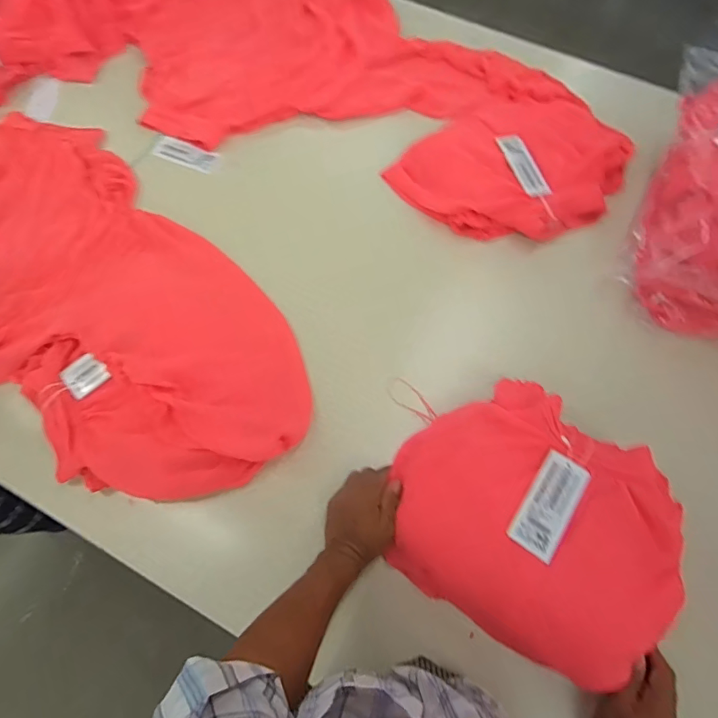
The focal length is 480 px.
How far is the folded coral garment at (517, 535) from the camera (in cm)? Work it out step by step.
Edges: (401, 445), (683, 605)
Actual size ≈ 38.2 cm
Size in the image = √((683 − 401)² + (605 − 445)²) = 324 px
Distance from the camera = focal length × actual size ÷ size in the image = 480 × 38.2 ÷ 324 = 56.6 cm
